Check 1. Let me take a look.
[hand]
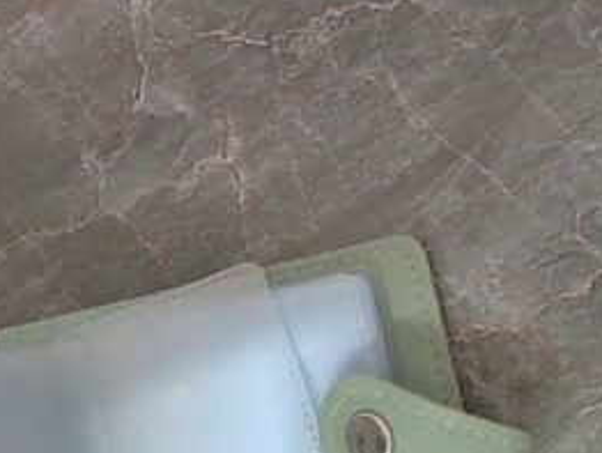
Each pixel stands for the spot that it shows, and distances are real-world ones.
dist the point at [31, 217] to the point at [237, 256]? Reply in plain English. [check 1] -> Taking depth into account, the point at [31, 217] and the point at [237, 256] are 5.3 cm apart.
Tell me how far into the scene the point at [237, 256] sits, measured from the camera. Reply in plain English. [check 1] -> The distance from the camera to the point at [237, 256] is 19.1 cm.
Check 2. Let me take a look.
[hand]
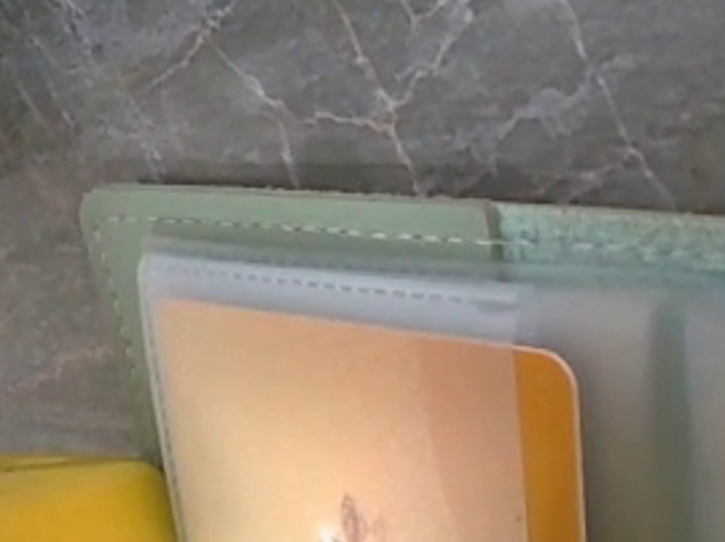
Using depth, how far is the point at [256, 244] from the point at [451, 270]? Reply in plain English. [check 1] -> Measured in 3D, the distance from the point at [256, 244] to the point at [451, 270] is 4.1 cm.
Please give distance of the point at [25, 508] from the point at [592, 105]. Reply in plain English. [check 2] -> The direct distance between the point at [25, 508] and the point at [592, 105] works out to 6.9 cm.
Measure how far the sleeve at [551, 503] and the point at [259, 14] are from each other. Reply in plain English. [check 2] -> The direct distance between the sleeve at [551, 503] and the point at [259, 14] works out to 5.5 cm.
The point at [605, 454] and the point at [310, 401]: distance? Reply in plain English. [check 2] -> The direct distance between the point at [605, 454] and the point at [310, 401] works out to 3.4 cm.
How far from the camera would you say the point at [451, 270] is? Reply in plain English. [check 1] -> The point at [451, 270] lies at roughly 17.7 cm from the camera.
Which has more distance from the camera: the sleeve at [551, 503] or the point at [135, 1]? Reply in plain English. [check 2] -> Of the pair the point at [135, 1] and the sleeve at [551, 503], the one farther out is the point at [135, 1].
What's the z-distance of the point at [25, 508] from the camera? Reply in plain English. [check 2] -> The estimated depth of the point at [25, 508] from the camera is 11.1 cm.
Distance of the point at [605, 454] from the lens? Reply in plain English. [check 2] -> The z-distance from the camera to the point at [605, 454] is 8.5 cm.
